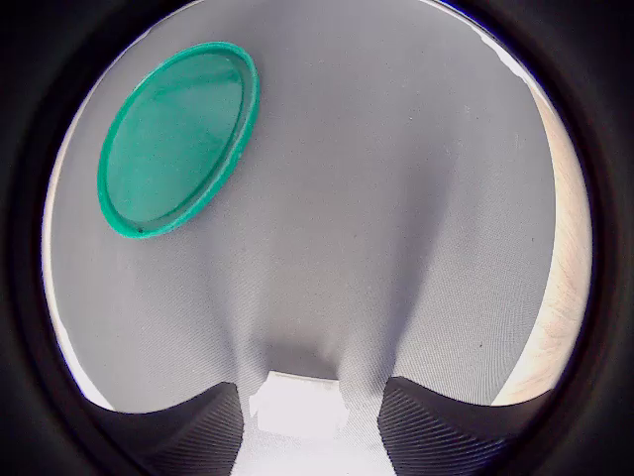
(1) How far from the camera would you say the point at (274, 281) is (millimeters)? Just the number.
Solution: 82
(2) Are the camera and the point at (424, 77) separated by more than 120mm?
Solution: No.
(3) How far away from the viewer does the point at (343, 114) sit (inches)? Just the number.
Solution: 3.1
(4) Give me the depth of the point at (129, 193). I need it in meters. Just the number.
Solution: 0.078
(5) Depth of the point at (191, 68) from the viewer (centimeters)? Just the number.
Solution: 7.4
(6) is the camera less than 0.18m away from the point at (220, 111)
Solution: Yes.
